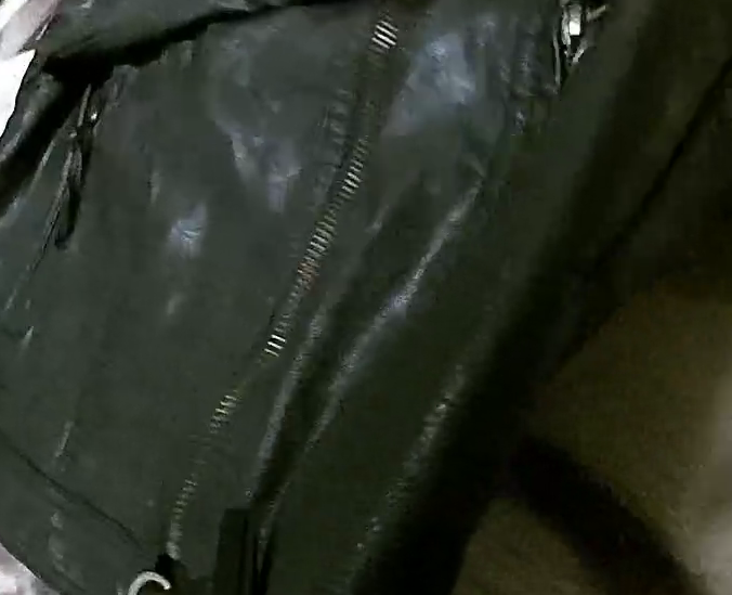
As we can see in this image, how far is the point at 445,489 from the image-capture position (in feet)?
0.224

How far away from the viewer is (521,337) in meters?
0.071

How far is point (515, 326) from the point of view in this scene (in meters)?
0.071

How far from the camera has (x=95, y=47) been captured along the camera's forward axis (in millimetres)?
258

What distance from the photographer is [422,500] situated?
68mm

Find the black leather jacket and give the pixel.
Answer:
(269, 221)
